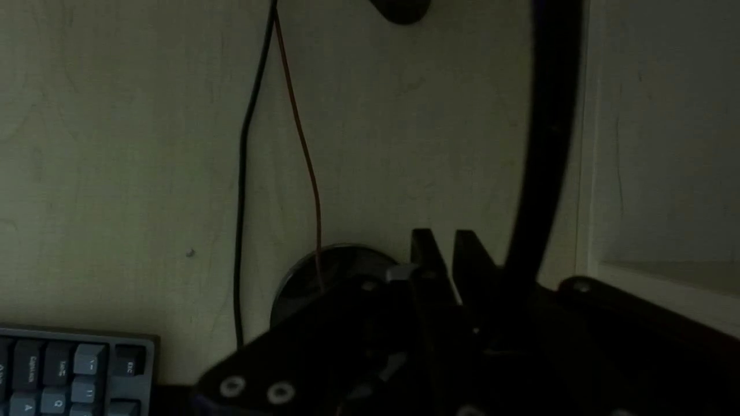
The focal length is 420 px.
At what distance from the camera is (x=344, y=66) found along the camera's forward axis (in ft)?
1.081

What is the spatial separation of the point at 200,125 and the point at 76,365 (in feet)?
0.595

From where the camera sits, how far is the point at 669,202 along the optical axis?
37.3 centimetres

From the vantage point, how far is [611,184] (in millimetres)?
365

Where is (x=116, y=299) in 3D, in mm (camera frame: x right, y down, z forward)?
(-186, 65, 312)

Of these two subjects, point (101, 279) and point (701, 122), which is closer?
point (101, 279)

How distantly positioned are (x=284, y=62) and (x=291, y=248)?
0.465 ft

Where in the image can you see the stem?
[551,121]

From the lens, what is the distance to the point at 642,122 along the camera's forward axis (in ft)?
1.199

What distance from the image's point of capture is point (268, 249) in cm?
32.8

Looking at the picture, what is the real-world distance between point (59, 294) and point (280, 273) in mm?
156

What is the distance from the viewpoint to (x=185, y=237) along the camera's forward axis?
1.040 ft

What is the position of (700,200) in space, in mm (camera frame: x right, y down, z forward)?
(295, -9, 378)

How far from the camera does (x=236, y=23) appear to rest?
31.4 centimetres

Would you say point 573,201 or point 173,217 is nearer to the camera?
point 173,217

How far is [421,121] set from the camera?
13.49 inches

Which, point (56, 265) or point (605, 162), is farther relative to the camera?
point (605, 162)

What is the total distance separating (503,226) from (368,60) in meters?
0.177
